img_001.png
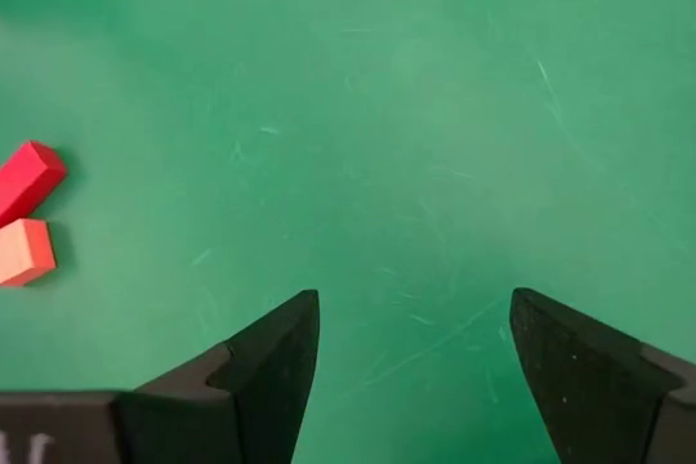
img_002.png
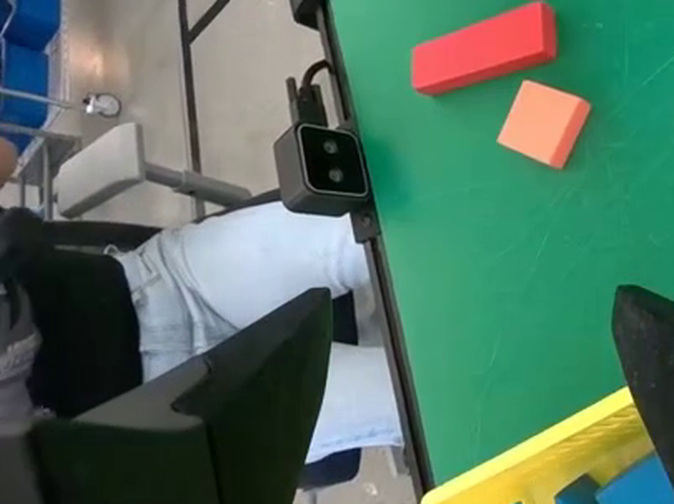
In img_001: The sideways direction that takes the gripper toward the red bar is left.
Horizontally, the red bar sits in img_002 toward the right.
